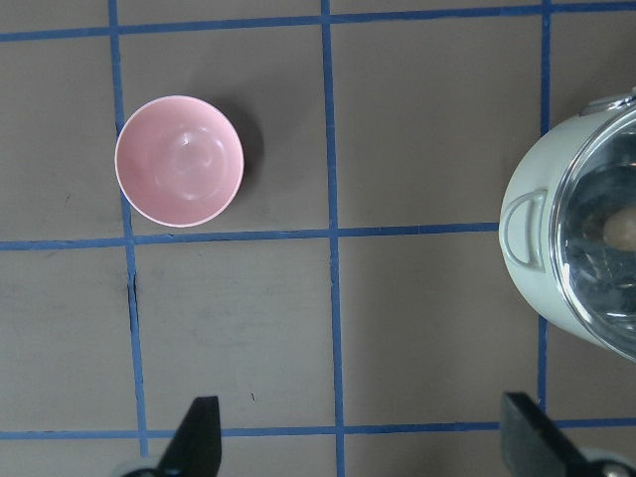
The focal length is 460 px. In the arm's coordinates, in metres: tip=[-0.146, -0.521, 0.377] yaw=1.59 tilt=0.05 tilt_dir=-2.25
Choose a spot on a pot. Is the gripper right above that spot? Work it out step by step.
Pot: at (568, 209)
Where the gripper would land: (343, 264)
Error right in the picture ≈ 0.191 m
Error up in the picture ≈ 0.064 m
Picture right, in the arm's axes = (cos(yaw), sin(yaw)) = (cos(1.59), sin(1.59)) = (-0.019, 1.000)
Picture up, in the arm's axes = (-sin(yaw), cos(yaw)) = (-1.000, -0.019)
Move = error right · picture right + error up · picture up = 0.191 · (-0.019, 1.000) + 0.064 · (-1.000, -0.019) = (-0.068, 0.190) m
Goal = tip + move = (-0.146, -0.521) + (-0.068, 0.190) = (-0.214, -0.331) m
Distance to move = √((-0.068)² + 0.190²) = 0.202 m
Lined up (within 0.02 m)? 0.202 ≥ 0.02, so no
